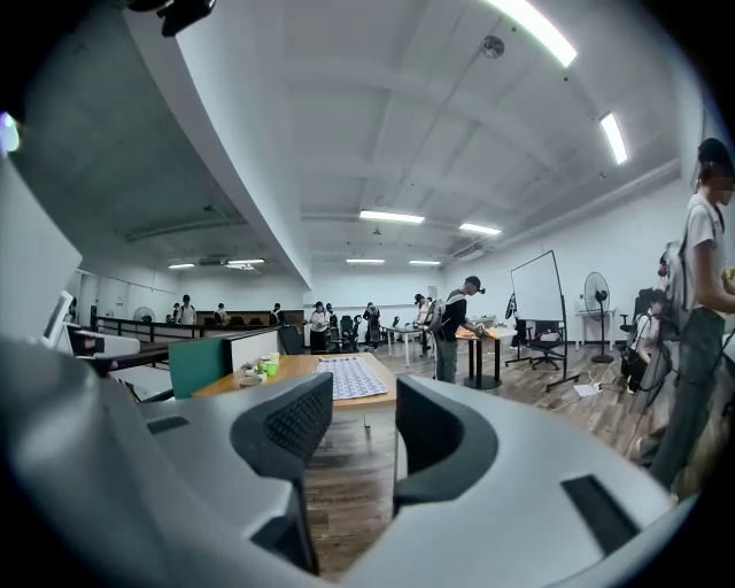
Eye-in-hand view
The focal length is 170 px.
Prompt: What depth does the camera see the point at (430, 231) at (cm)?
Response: 532.2 centimetres

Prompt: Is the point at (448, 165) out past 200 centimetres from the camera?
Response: yes

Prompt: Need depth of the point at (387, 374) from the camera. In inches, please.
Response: 38.4 inches

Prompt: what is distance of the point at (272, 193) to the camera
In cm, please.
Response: 180.8 centimetres

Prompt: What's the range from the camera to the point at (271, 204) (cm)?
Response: 181.9 centimetres

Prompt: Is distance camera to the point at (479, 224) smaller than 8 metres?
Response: yes

